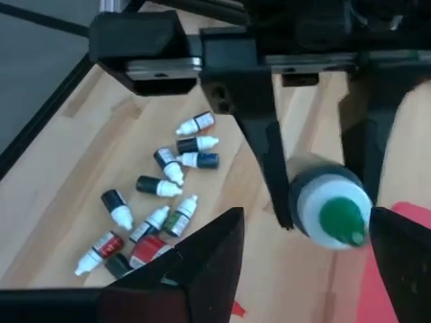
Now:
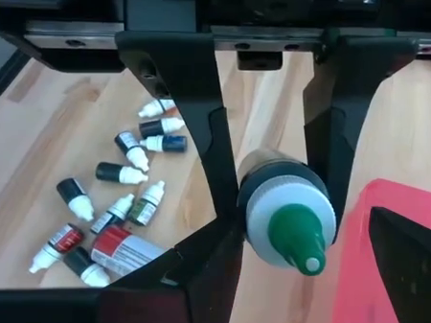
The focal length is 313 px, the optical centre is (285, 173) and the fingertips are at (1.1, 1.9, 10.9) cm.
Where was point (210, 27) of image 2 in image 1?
[265, 57]
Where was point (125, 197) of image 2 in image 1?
[162, 209]
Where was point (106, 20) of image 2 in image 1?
[185, 56]
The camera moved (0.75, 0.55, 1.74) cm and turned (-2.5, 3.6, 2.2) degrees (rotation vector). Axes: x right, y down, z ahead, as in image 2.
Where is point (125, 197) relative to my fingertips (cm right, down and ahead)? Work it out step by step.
In image 1: (162, 209)
Lens distortion: small
Corrected for the turn = (162, 209) rotated by (2.5, -3.6, -2.2) degrees = (141, 201)
Parallax in x = 141 − 125 = 16 px
Pixels from centre = 141 − 285 = -144 px
Depth = (focal length × move right − pixels from centre × move ahead) ÷ parallax = (313 × 0.75 − (-144) × 1.74) ÷ 16 = (234.75 − (-250.56)) ÷ 16 = 485.31 ÷ 16 = 30.3 cm
Right of the camera = (x − centre x) × depth ÷ focal length = (125 − 285) × 30.3 ÷ 313 = -15.5 cm
Down from the camera = (y − centre y) × depth ÷ focal length = (197 − 173) × 30.3 ÷ 313 = 2.3 cm
Offset = (right, down, depth) − fingertips = (-15.5, 2.3, 30.3) − (1.1, 1.9, 10.9) = (-16.6, 0.4, 19.4) cm
Between the fingers? no
